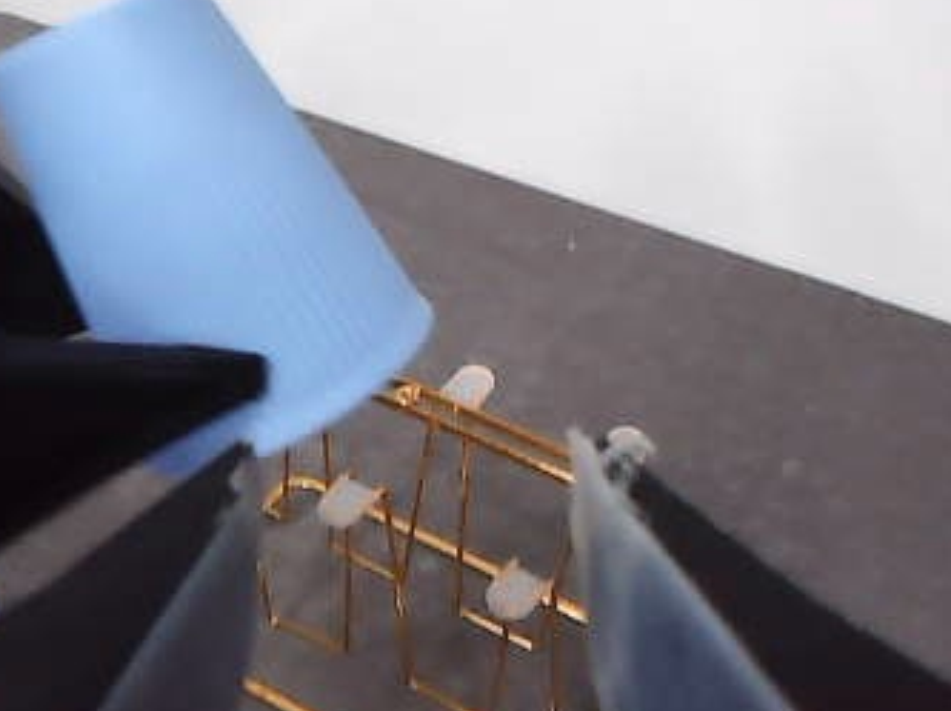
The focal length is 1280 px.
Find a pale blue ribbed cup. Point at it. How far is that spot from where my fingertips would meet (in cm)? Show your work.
Where the fingertips would meet: pixel (438, 472), depth ≈ 13.4 cm
Pale blue ribbed cup: pixel (198, 215), depth ≈ 33.7 cm
Forward = object depth - fingertip depth = 33.7 - 13.4 = 20.3 cm
Right of the fingertips ≈ -6.3 cm
Down from the fingertips ≈ -2.8 cm
Distance = √(forward² + right² + down²) = √(20.3² + (-6.3)² + (-2.8)²) = 21.4 cm
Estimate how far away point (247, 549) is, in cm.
11.9
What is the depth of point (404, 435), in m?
0.766
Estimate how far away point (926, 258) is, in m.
0.871
